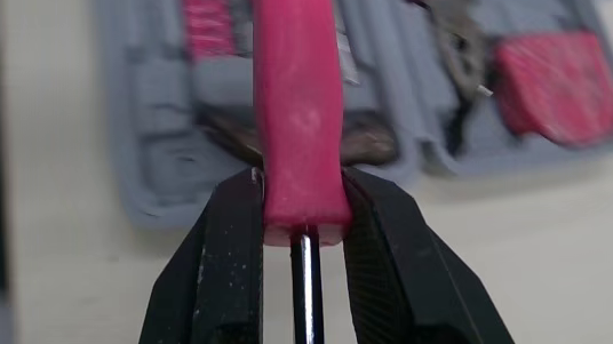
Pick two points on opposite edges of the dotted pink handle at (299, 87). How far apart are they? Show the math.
Physical size ≈ 2.0 cm
Edges: (255, 91), (341, 84)
Size in pixels = sqrt((341 - 255)^2 + (91 - 84)^2) = 86 px
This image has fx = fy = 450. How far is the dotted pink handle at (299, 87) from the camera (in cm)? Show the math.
Depth = focal length * physical size / size in pixels = 450 * 2.0 / 86 = 10.5 cm
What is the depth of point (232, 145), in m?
0.168
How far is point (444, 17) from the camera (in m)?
0.207
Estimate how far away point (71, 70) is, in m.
0.176
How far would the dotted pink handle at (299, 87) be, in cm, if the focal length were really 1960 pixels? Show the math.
Depth = focal length * physical size / size in pixels = 1960 * 2.0 / 86 = 45.6 cm
